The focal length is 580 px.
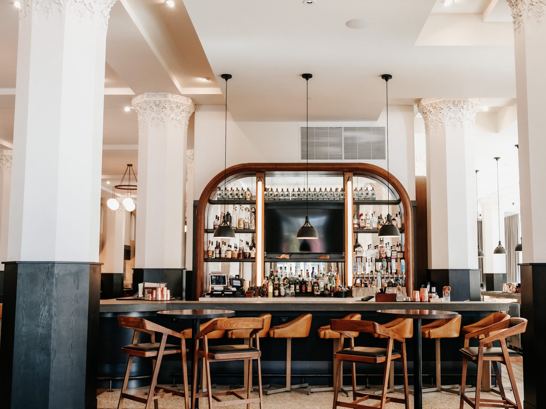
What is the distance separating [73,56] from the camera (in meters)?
5.08

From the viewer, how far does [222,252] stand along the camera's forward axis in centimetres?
960

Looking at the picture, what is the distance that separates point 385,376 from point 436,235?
4908mm

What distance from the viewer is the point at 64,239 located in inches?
192

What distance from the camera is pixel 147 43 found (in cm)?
686

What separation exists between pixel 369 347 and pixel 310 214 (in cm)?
365

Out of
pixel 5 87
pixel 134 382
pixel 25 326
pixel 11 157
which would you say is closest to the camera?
pixel 25 326

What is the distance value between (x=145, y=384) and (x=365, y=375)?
8.66 feet

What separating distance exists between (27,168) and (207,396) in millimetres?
2420

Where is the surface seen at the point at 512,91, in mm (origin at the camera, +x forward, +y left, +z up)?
(7976, -3373, 1596)

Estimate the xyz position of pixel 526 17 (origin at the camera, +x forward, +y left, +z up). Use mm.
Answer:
(5009, -2235, 1652)

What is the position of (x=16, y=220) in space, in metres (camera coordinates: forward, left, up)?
(4.88, 2.13, -0.14)

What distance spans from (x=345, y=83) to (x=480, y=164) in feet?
26.2

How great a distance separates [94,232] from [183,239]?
15.4 ft

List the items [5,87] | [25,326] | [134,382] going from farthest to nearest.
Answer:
[5,87], [134,382], [25,326]

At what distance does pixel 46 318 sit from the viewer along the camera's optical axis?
4.76 m

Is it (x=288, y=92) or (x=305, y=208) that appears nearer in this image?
(x=288, y=92)

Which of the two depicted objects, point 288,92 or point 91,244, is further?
point 288,92

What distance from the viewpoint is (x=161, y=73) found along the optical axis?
793 cm

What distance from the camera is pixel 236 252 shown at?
9591 millimetres

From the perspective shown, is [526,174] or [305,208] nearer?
[526,174]

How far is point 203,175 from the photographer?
32.0ft

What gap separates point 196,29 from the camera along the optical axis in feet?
19.9
